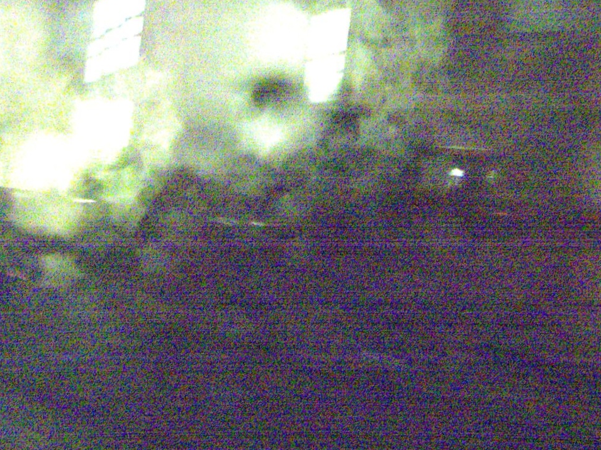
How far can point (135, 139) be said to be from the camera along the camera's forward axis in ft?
55.5

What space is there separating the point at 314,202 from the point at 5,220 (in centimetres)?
525

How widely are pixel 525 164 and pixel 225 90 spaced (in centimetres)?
965

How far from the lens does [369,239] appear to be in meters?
7.41

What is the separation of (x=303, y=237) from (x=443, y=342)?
203 cm

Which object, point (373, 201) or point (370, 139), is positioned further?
point (370, 139)

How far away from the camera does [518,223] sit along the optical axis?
6.01m

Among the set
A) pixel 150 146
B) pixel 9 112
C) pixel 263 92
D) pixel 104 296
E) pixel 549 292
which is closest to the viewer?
pixel 549 292

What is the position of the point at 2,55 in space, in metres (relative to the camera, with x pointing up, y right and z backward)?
(5.68, -10.38, -21.34)

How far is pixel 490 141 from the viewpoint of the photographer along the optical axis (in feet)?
39.7

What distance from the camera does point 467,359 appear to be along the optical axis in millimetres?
6064

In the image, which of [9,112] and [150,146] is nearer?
[150,146]

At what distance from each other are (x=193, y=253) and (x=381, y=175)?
2607mm

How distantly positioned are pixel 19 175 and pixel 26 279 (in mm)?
13748

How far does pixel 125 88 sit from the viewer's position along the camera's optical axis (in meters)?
17.4

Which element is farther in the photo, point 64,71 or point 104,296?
point 64,71

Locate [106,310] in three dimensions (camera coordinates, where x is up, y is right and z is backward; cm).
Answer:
(-110, -259, -820)

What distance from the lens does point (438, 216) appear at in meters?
6.38

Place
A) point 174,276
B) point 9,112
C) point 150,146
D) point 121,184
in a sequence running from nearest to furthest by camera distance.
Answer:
point 174,276 < point 121,184 < point 150,146 < point 9,112

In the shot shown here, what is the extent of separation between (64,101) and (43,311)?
54.8 ft

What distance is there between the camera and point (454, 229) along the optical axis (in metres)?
6.33

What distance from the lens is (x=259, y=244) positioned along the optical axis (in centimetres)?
725

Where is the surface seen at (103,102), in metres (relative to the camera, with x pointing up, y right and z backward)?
(3.67, -6.14, -19.17)
